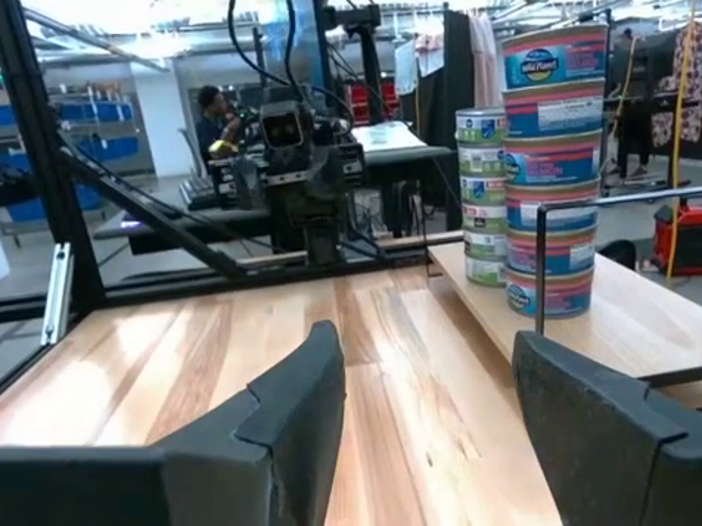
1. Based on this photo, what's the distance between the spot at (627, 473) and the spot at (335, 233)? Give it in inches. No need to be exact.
It comes to 28 in.
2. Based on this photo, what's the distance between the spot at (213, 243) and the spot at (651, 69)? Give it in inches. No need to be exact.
It comes to 165 in.
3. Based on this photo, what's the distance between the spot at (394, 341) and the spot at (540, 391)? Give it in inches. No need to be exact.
It comes to 18 in.
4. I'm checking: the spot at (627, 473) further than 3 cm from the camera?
yes
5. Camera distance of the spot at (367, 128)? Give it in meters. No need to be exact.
The depth is 1.45 m.
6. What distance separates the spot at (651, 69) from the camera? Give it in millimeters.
I'd say 3765 mm.
